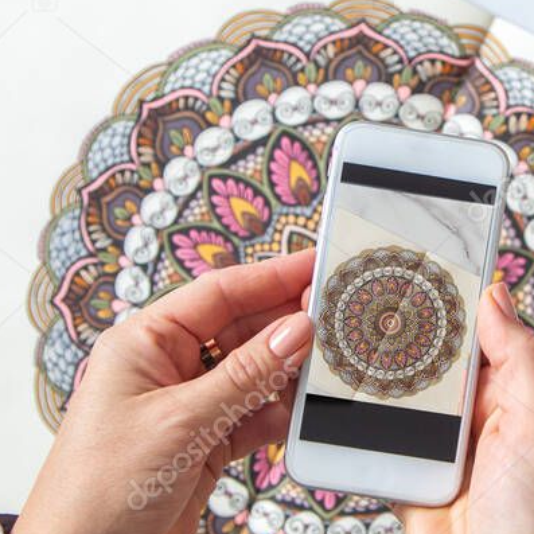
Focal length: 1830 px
**What's the as-the-crow-flies distance from the spot at pixel 93,71 to the white smartphone near 397,315? Reply in plain English.**
A straight line from the spot at pixel 93,71 to the white smartphone near 397,315 would be 20.1 centimeters long.

**Find the real distance, not the image one, between the spot at pixel 123,213 and the spot at pixel 389,82. Reply in plain English.**
The distance from the spot at pixel 123,213 to the spot at pixel 389,82 is 13.5 centimeters.

**How far from the camera would you say the white smartphone near 397,315 is? Reply in plain English.**
In this image, the depth of the white smartphone near 397,315 is roughly 74.5 centimeters.

